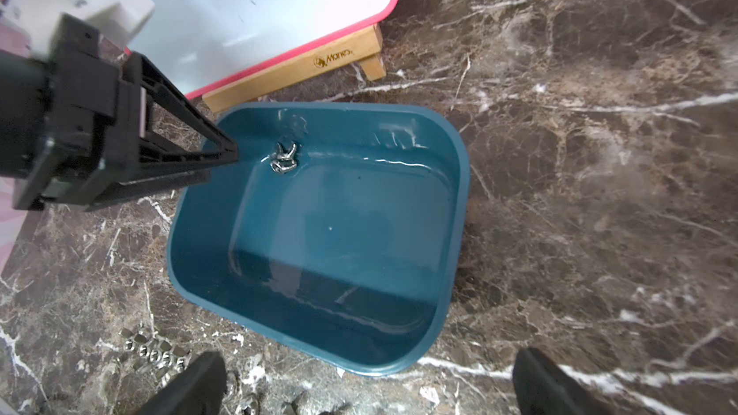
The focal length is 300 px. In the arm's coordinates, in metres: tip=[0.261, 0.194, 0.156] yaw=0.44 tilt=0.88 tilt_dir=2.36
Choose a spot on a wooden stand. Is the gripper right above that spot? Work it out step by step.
Wooden stand: pixel (356, 47)
Spot straight below the gripper: (419, 348)
Gap right in the picture ≈ -0.043 m
Gap up in the picture ≈ 0.218 m
Picture right, in the arm's axes = (cos(yaw), sin(yaw)) = (cos(0.44), sin(0.44)) = (0.905, 0.426)
Picture up, in the arm's axes = (-sin(yaw), cos(yaw)) = (-0.426, 0.905)
Move = gap right × picture right + gap up × picture up = -0.043 × (0.905, 0.426) + 0.218 × (-0.426, 0.905) = (-0.132, 0.179) m
Goal = tip + move = (0.261, 0.194) + (-0.132, 0.179) = (0.129, 0.373) m
Distance to move = √((-0.132)² + 0.179²) = 0.222 m
Lined up (within 0.02 m)? 0.222 ≥ 0.02, so no
